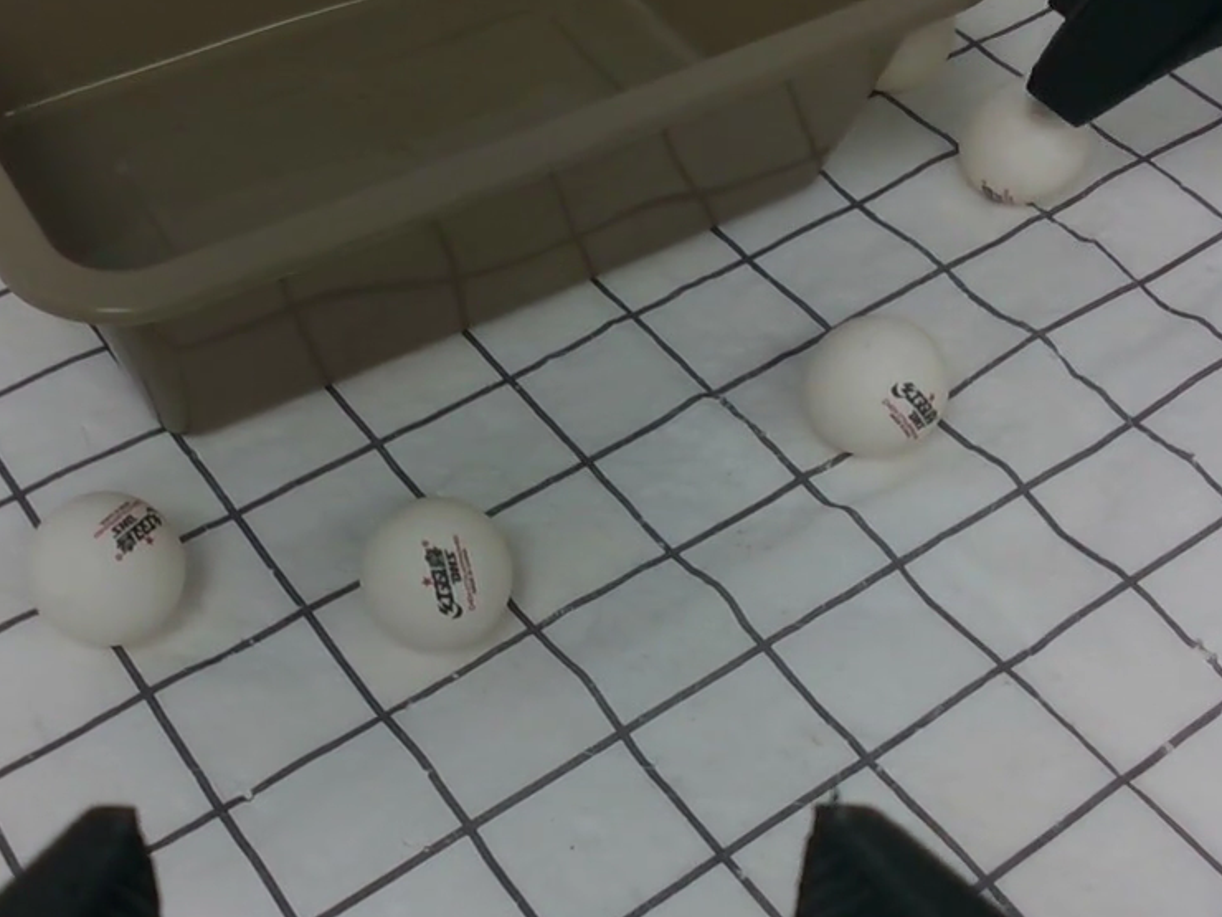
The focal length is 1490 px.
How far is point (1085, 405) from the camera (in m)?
0.456
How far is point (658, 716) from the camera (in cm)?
38.8
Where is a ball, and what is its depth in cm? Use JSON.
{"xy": [111, 557], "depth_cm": 37.3}
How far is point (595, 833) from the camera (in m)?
0.368
